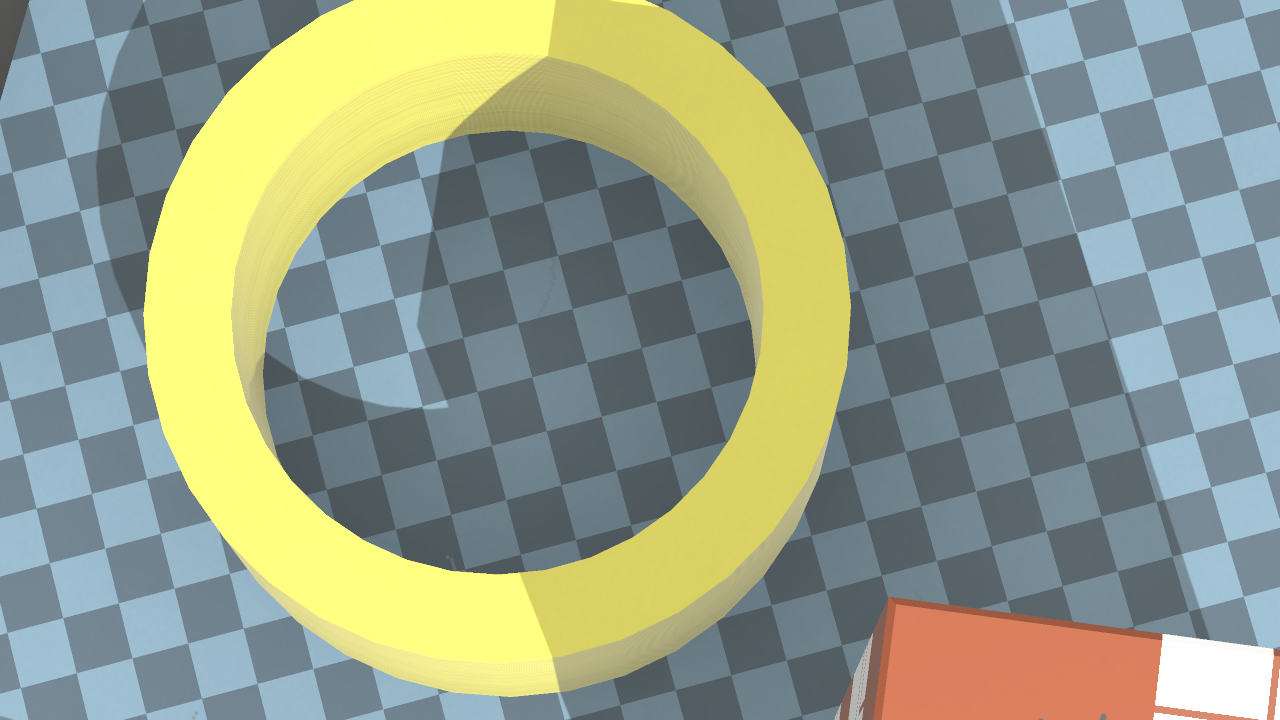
Input: How far off is the spot at (421,77) from whoever took this picture in metres? Just the number.
Output: 0.594
Input: What's the distance between the spot at (299,119) and the spot at (148,223) in metres? Just the number.
Output: 0.056
Input: Less than 0.35 m from the camera: is that where the spot at (628,89) is? True or false?
Output: false
Input: I want to know how far the spot at (262,245) is from the camera. Answer in metres. Just the number.
Output: 0.601
Input: camera to the spot at (148,223) distance pls
Answer in metres. Just the number.
Output: 0.632
